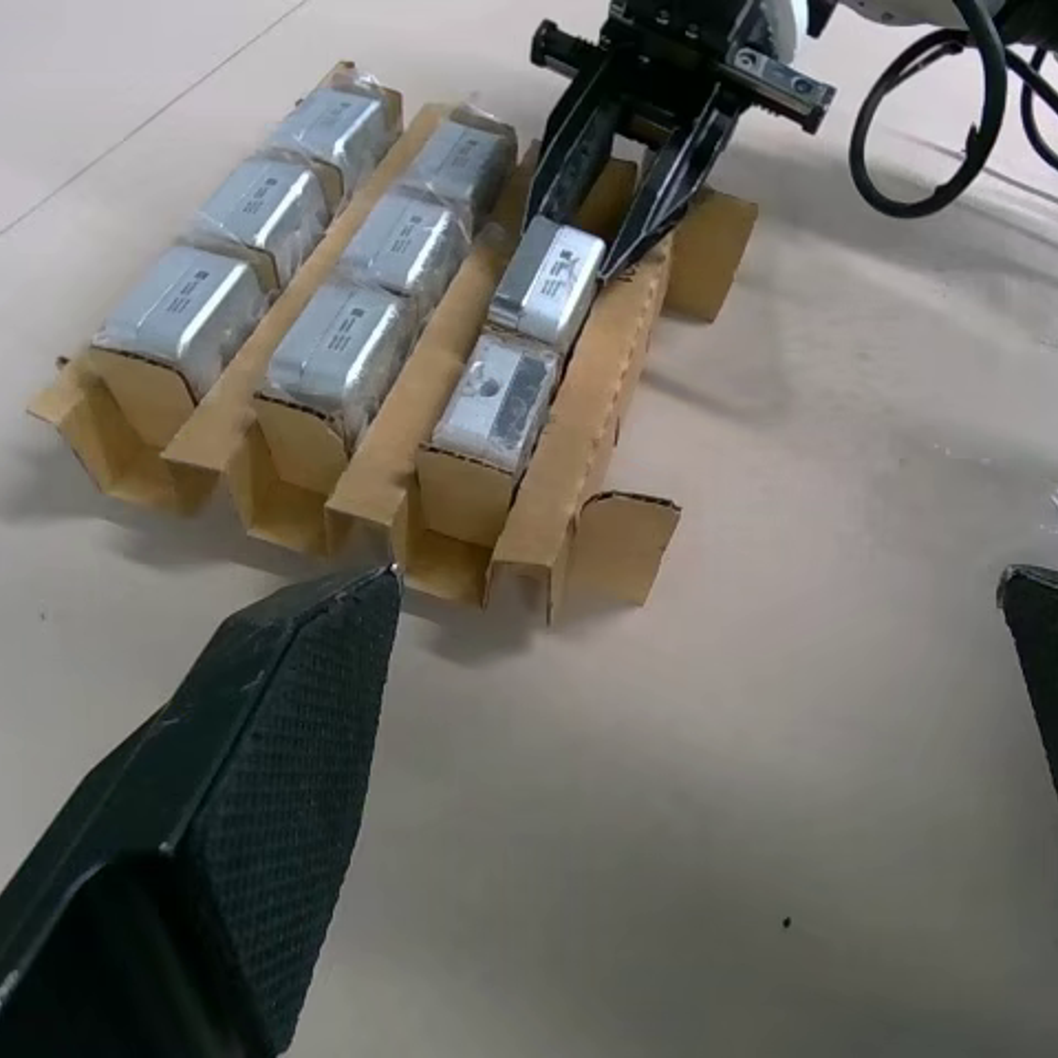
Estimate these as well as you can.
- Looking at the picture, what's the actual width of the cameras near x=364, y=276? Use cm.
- about 2.9 centimetres
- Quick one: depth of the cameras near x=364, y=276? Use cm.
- about 24.1 centimetres
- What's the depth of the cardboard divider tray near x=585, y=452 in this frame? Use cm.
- about 23.5 centimetres
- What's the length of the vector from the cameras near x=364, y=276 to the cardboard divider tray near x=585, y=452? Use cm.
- about 8.1 centimetres
